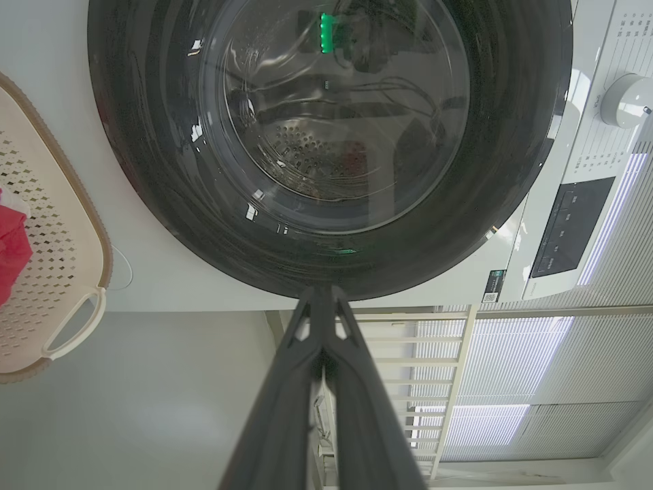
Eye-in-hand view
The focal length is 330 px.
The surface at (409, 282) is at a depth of 17.2 in.
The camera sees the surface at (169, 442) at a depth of 31.1 in.
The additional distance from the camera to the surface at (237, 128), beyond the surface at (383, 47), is 2.3 in.
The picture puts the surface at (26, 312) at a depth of 15.9 in.
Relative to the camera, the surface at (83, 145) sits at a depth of 16.2 in.
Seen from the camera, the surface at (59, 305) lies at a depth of 16.4 in.
